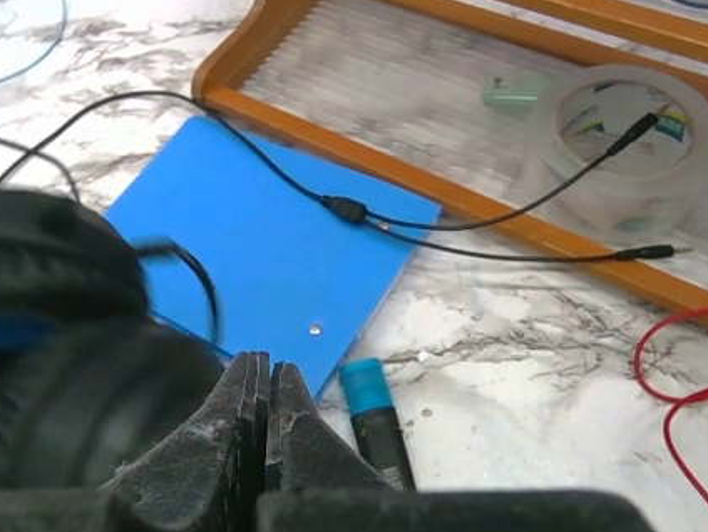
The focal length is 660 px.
Question: Checking: how far is the spot at (200,285) from my camera right now? Use inches. No need to be exact.
Answer: The depth is 17 in.

Question: I need the actual distance from the spot at (660,25) to the spot at (697,209), not the on-screen one. Use inches. No need to be exact.
Answer: They're about 7 in apart.

Question: Estimate how far the spot at (305,516) lies from the spot at (456,133) in the physical scene. Use inches. No need to be exact.
Answer: Roughly 19 in.

Question: The spot at (72,171) — depth? Use inches. No need to be exact.
Answer: Its depth is about 20 in.

